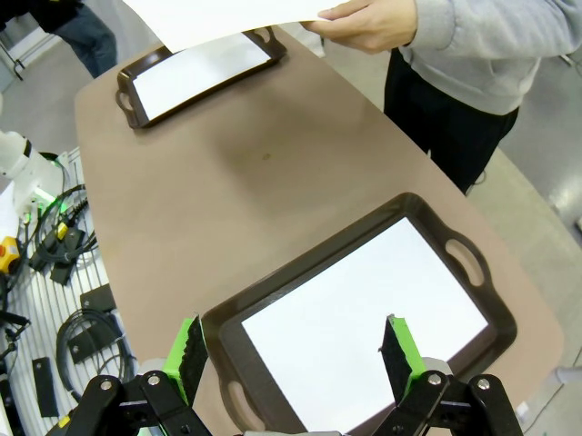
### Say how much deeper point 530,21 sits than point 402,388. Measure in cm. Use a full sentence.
Point 530,21 is farther from the camera than point 402,388 by 19.0 centimetres.

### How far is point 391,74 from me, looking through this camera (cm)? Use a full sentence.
Point 391,74 sits 75.2 centimetres from the camera.

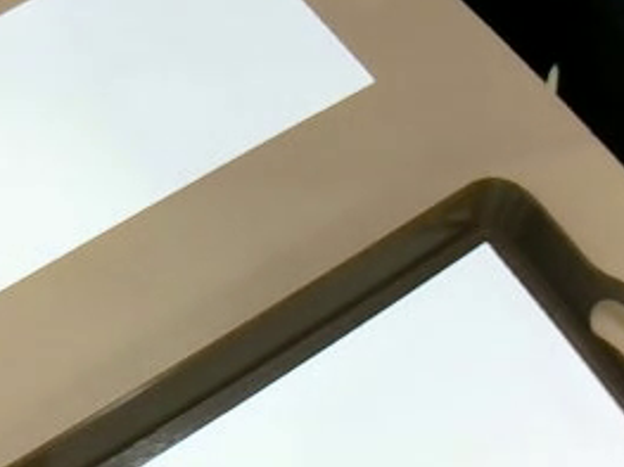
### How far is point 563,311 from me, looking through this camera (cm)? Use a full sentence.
Point 563,311 sits 49.7 centimetres from the camera.

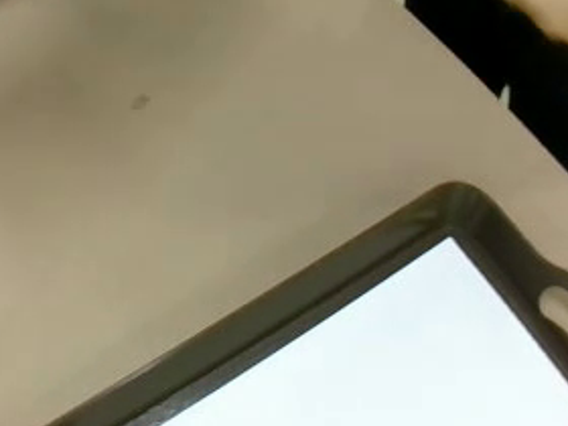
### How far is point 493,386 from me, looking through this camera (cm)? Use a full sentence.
Point 493,386 sits 46.4 centimetres from the camera.

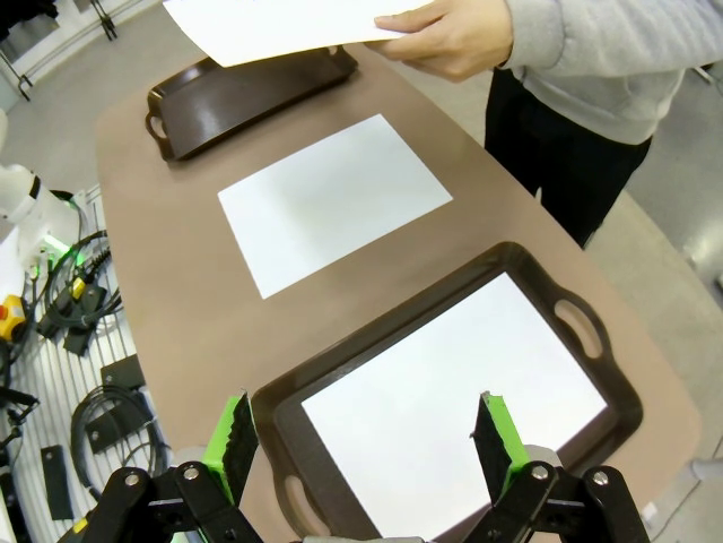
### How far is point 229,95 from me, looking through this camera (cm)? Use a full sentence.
Point 229,95 sits 71.5 centimetres from the camera.

